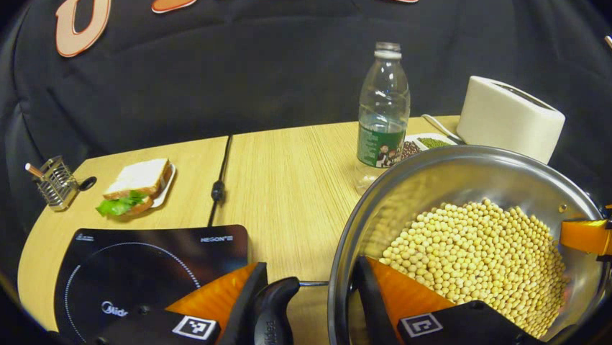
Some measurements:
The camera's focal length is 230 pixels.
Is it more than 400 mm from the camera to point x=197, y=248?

Nope

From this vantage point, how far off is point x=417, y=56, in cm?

Approximately 40.7 cm

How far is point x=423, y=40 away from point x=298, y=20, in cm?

Approximately 27.7 cm

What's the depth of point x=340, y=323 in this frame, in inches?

Approximately 3.2 in

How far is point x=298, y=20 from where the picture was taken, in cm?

Approximately 35.6 cm

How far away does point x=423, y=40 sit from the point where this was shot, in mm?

Approximately 381 mm

